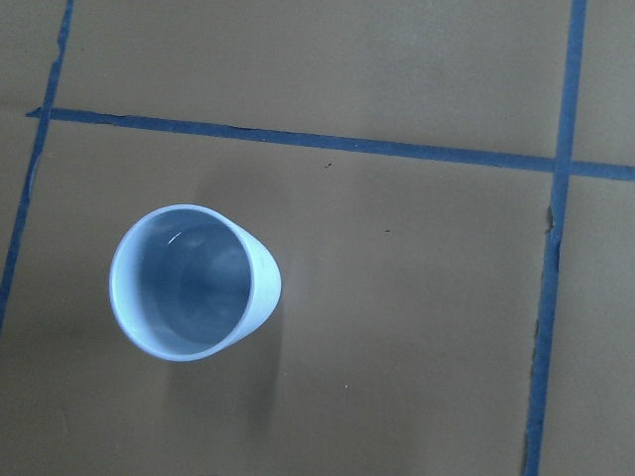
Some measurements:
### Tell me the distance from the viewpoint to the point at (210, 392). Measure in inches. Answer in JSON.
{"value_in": 12.9}

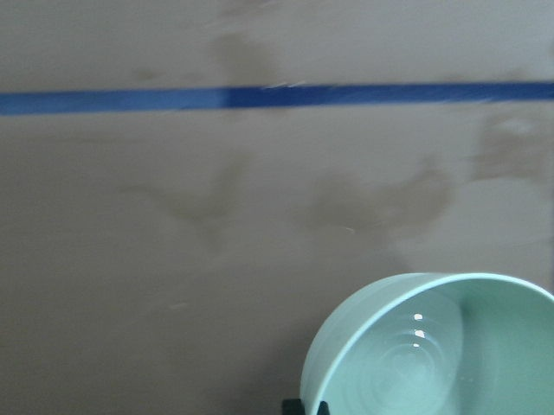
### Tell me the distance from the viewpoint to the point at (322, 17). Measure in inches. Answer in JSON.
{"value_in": 7.6}

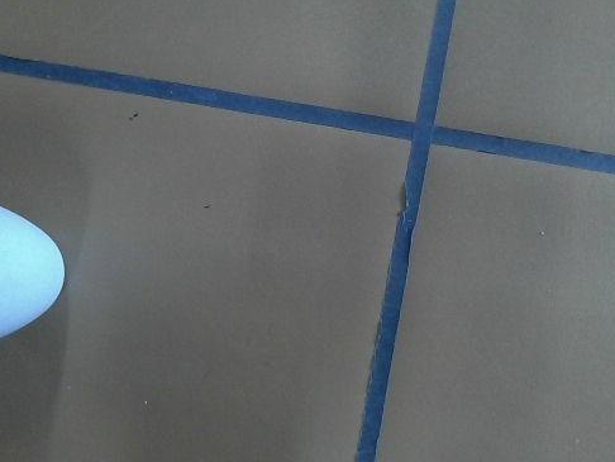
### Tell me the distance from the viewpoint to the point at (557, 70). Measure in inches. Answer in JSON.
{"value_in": 12.4}

